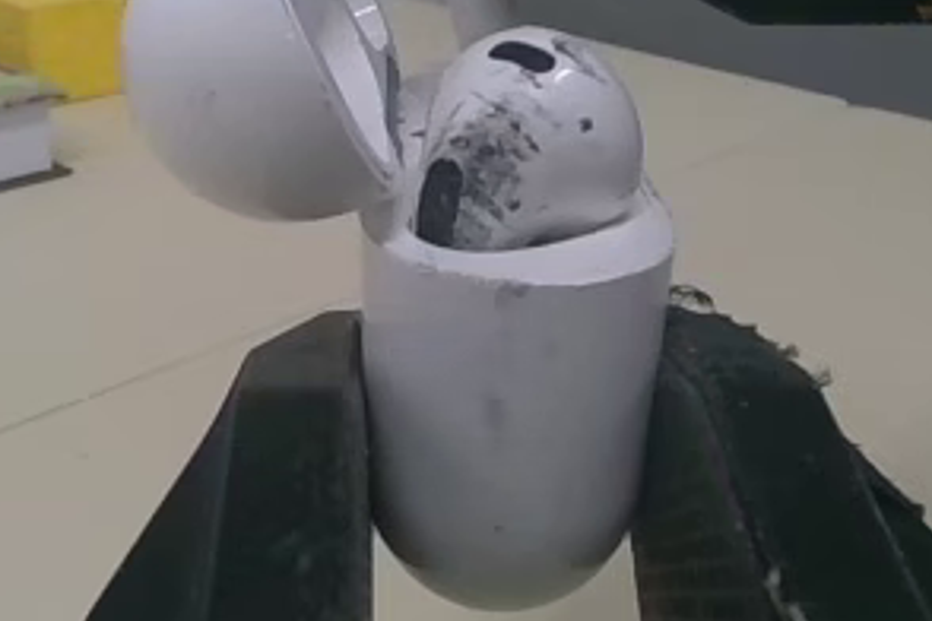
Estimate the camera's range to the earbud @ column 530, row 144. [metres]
The camera is 0.075 m from the earbud @ column 530, row 144.
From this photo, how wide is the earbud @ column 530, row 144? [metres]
About 0.014 m.
